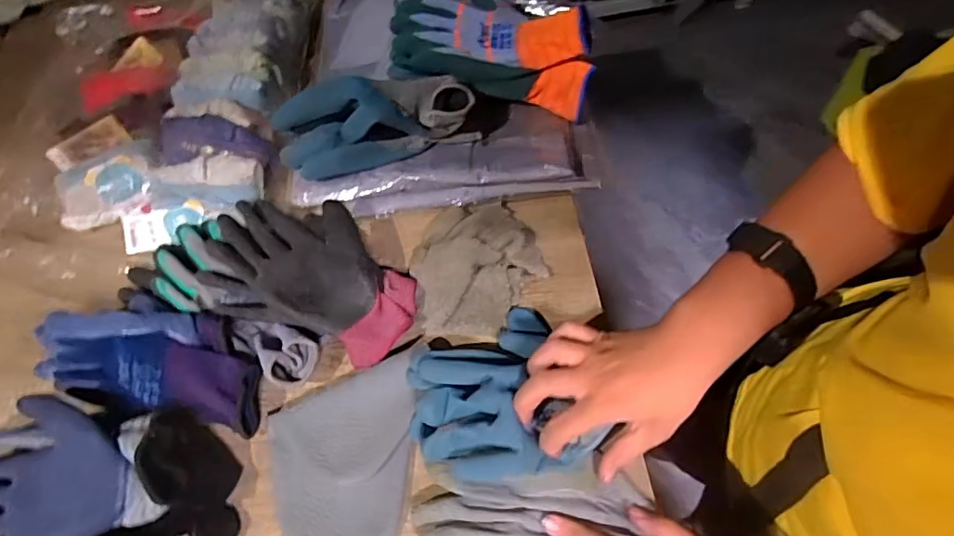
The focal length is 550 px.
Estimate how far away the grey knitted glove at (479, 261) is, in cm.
54.5
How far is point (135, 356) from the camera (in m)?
0.470
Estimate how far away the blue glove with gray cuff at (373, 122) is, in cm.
57.3
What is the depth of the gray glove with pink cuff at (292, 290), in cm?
52.8
